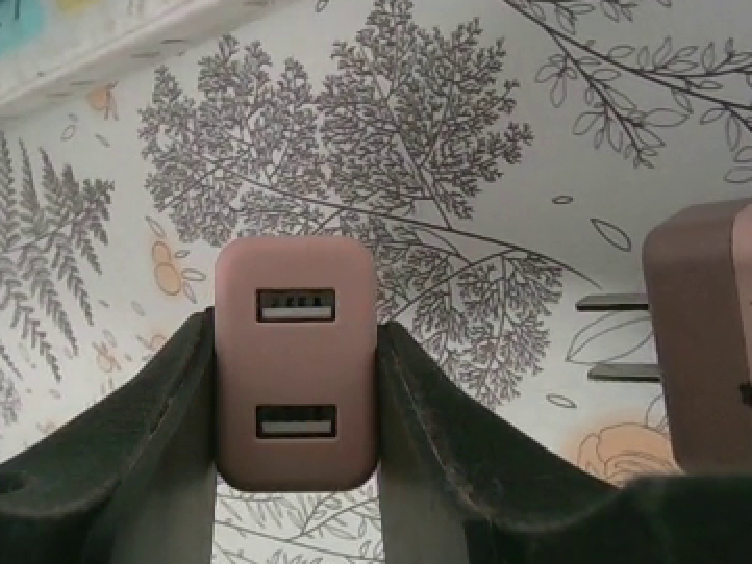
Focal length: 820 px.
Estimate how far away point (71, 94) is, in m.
0.243
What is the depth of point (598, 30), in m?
0.146
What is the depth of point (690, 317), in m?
0.122
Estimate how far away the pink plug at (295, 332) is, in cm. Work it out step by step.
Real span ≈ 3.9 cm
Edge pixels: (294, 238), (298, 490)
Span in pixels = sqrt((298 - 294)^2 + (490 - 238)^2) = 252 px
Distance from the camera = focal length * real span / span in pixels = 820 * 3.9 / 252 = 12.7 cm
